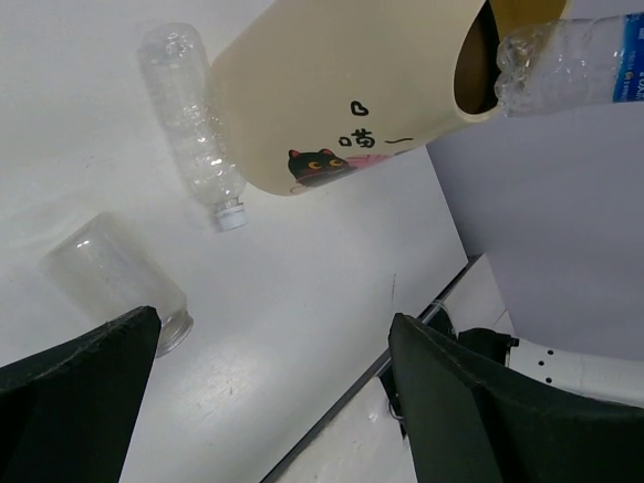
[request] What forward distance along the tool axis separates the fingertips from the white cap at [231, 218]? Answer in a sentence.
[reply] Measured along the approach axis, the fingertips are short of the white cap at [231, 218] by 24.5 cm.
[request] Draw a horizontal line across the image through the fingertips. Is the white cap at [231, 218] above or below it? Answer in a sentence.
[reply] In the image, the white cap at [231, 218] is above the fingertips.
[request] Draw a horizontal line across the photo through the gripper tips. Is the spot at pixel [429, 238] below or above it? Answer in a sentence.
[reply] In the photo, the spot at pixel [429, 238] is above the gripper tips.
